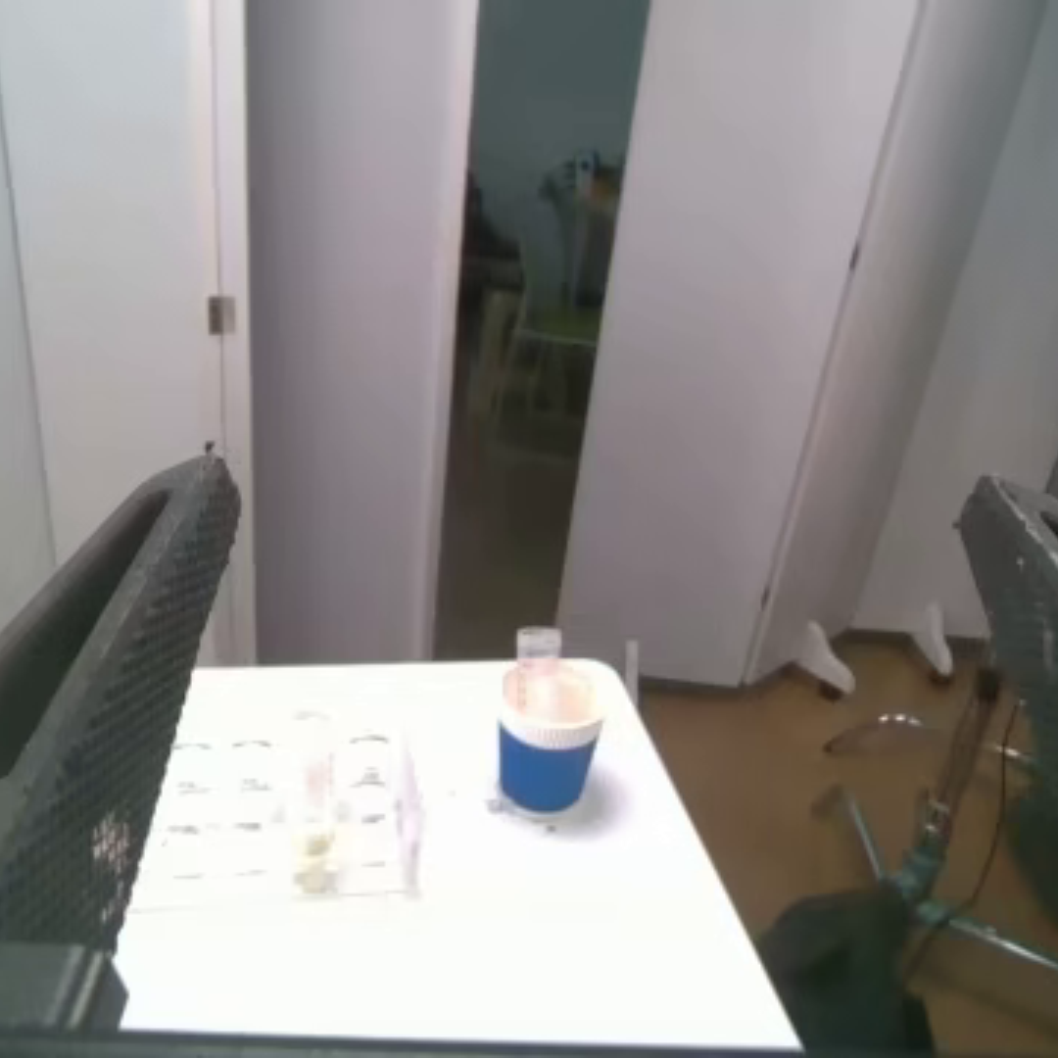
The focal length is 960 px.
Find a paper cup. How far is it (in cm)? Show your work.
Location: (548, 745)
Endpoints: (501, 740), (595, 740)
Apparent span = 595 − 501 = 94 px
True span ≈ 6.2 cm
Distance = focal length × true span / apparent span = 960 × 6.2 / 94 = 63.3 cm
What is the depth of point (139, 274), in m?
1.12
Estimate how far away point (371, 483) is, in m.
1.39
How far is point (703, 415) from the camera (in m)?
1.70
